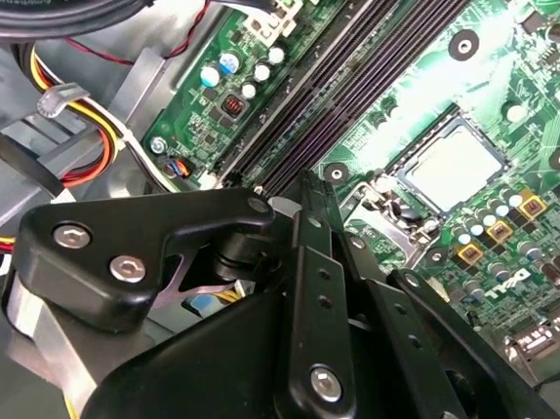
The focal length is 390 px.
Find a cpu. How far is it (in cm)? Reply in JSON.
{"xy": [455, 170], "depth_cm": 17.9}
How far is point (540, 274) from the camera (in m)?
0.215
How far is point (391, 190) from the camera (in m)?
0.190
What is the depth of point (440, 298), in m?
0.117
